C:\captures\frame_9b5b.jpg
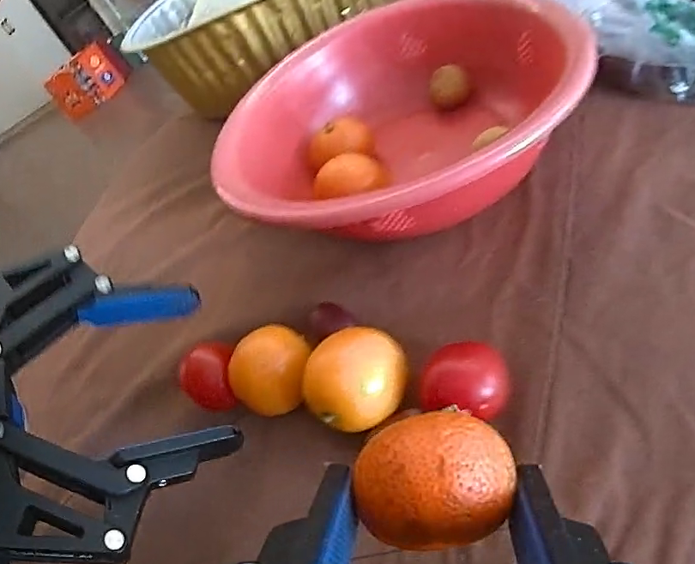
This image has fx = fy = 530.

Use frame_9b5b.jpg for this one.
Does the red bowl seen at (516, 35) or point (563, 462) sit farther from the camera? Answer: red bowl seen at (516, 35)
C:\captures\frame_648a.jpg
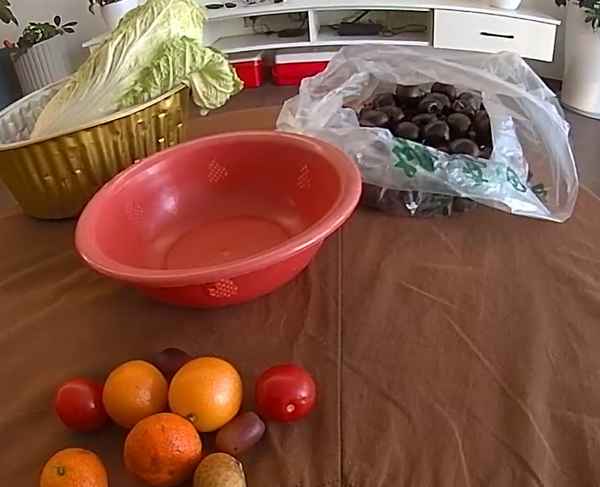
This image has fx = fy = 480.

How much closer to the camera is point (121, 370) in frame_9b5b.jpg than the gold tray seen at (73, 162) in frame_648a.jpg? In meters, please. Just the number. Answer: 0.105
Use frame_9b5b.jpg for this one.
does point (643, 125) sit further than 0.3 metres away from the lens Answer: Nope
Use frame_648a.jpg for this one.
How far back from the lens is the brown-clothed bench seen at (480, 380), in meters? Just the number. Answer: 0.243
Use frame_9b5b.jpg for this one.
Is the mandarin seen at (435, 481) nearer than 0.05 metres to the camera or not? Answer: Nope
